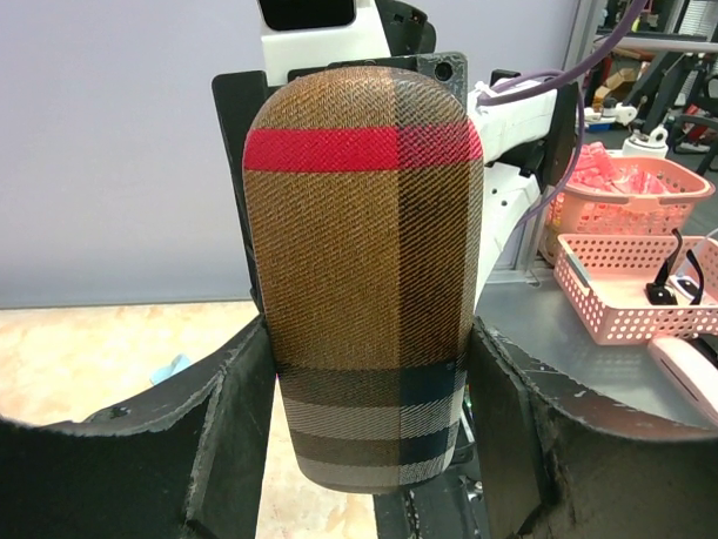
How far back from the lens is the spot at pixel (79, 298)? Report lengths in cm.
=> Looks like 78.7 centimeters.
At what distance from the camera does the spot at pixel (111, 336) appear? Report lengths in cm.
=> Close to 69.8 centimeters.
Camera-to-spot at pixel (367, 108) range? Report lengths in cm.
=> 10.0 centimeters.
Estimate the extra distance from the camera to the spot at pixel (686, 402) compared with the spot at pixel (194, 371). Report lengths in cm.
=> Roughly 51.1 centimeters.
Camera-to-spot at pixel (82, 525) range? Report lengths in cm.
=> 5.0 centimeters, roughly.
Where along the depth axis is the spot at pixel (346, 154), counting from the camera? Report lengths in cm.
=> Roughly 10.3 centimeters from the viewpoint.
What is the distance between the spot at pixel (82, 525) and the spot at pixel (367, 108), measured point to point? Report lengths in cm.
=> I get 8.6 centimeters.
